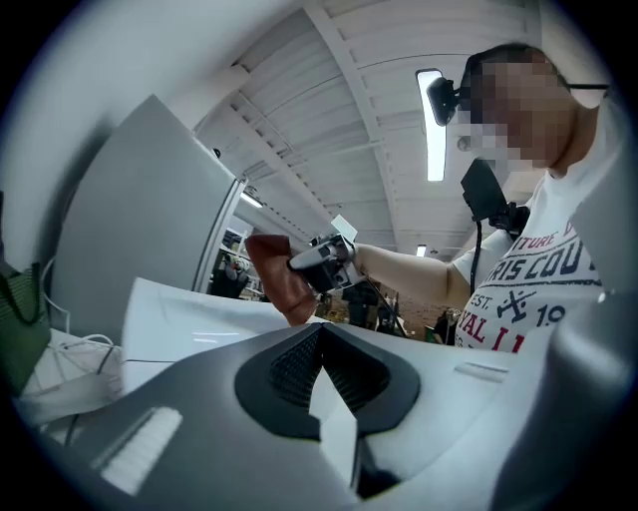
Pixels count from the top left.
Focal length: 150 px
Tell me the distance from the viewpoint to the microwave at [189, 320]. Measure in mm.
Roughly 157 millimetres.

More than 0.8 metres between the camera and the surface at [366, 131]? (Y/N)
Y

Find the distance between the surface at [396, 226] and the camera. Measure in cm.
304.3 centimetres, roughly.

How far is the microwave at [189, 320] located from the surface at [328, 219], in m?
Looks like 3.571 metres.

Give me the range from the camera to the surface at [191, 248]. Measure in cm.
About 47.8 centimetres.

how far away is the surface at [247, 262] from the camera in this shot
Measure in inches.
It's about 79.1 inches away.

